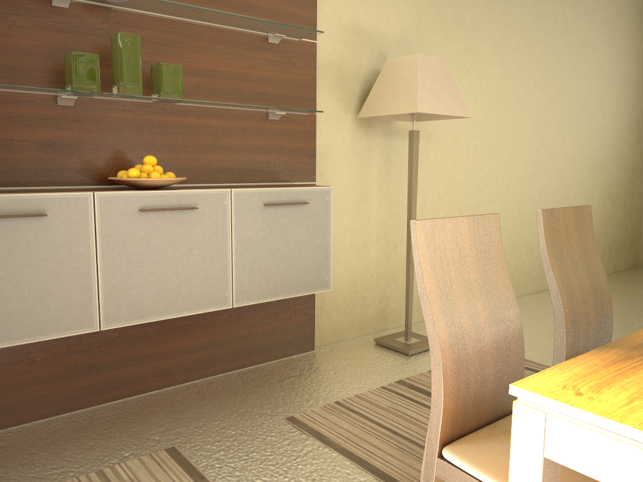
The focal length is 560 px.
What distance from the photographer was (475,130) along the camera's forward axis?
428cm

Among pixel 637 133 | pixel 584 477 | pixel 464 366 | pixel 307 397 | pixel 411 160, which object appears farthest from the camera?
pixel 637 133

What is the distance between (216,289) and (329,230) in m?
0.71

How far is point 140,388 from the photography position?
9.11 ft

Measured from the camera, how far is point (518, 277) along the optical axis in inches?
193

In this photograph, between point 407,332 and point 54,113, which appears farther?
point 407,332

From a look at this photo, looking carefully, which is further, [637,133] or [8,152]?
[637,133]

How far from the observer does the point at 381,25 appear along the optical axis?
3563 mm

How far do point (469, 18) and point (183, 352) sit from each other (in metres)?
3.10

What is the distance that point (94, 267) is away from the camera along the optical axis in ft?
7.34

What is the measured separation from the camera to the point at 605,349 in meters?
1.11

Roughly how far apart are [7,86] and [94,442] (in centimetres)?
145

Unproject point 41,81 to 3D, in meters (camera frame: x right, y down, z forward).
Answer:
(-1.18, -0.67, 2.35)

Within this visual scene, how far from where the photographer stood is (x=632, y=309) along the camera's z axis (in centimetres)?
453

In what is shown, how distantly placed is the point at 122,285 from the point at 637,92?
19.1 ft

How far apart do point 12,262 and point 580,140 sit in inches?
195

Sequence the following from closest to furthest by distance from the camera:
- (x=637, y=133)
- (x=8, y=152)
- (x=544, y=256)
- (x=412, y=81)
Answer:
(x=544, y=256), (x=8, y=152), (x=412, y=81), (x=637, y=133)

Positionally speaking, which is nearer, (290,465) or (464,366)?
(464,366)

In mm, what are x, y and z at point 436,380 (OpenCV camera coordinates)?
(279, 336, 1346)

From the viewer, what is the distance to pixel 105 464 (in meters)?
2.15

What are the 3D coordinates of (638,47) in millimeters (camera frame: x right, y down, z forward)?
(3333, -2034, 5847)

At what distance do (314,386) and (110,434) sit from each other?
3.34ft

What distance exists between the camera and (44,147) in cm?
239
